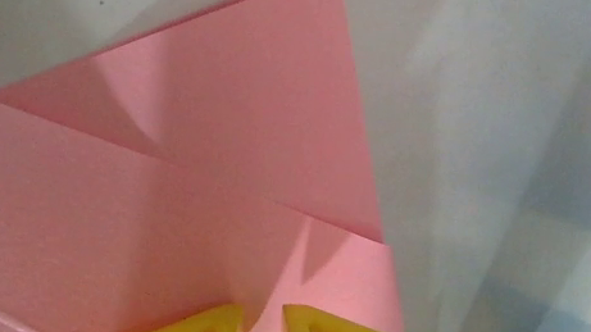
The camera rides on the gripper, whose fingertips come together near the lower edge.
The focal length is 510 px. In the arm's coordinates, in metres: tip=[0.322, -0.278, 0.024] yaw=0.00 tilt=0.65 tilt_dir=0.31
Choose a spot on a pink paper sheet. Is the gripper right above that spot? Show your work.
Pink paper sheet: at (91, 240)
Going straight down, the gripper lands at: (244, 316)
Offset right in the picture ≈ -0.027 m
Offset up in the picture ≈ 0.024 m
Picture right, in the arm's axes = (cos(yaw), sin(yaw)) = (cos(0.00), sin(0.00)) = (1.000, 0.000)
Picture up, in the arm's axes = (-sin(yaw), cos(yaw)) = (0.000, 1.000)
Move = offset right × picture right + offset up × picture up = -0.027 × (1.000, 0.000) + 0.024 × (0.000, 1.000) = (-0.027, 0.024) m
Target = tip + move = (0.322, -0.278) + (-0.027, 0.024) = (0.295, -0.254) m
Distance to move = √((-0.027)² + 0.024²) = 0.036 m
Lined up (within 0.02 m)? 0.036 ≥ 0.02, so no
